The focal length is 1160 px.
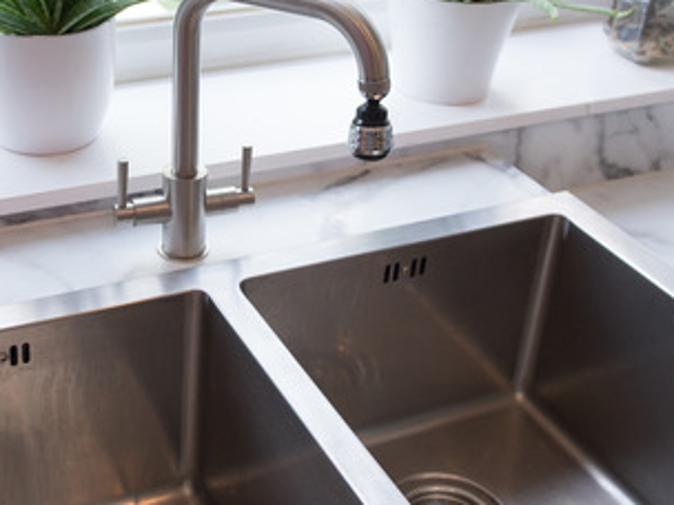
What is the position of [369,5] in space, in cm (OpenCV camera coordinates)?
(4, -32, 153)

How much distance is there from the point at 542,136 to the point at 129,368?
0.63 metres

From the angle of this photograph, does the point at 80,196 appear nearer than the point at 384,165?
Yes

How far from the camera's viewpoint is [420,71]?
1.37 meters

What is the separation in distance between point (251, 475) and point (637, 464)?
0.43 m

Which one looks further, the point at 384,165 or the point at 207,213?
the point at 384,165

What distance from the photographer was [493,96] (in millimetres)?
1424

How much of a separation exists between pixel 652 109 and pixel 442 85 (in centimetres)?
31

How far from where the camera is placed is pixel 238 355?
3.40 feet

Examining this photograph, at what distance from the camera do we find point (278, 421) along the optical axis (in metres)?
0.98

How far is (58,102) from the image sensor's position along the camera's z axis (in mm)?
1144

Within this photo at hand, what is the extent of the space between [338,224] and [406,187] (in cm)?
13

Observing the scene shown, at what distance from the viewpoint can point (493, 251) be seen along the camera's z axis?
1257 millimetres

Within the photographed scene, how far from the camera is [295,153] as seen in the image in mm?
1264

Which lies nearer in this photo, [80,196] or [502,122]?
[80,196]

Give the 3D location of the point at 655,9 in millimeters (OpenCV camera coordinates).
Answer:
(396, -304, 1506)

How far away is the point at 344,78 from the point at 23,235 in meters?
0.48

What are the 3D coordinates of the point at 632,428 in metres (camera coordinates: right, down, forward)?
(0.30, 0.18, 1.23)

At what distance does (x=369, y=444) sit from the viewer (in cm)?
125

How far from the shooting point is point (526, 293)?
1.30 metres

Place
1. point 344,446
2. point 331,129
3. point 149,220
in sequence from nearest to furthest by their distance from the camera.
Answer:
point 344,446 < point 149,220 < point 331,129

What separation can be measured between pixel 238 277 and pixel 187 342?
8 cm

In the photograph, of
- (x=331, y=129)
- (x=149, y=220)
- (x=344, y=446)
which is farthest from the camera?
(x=331, y=129)
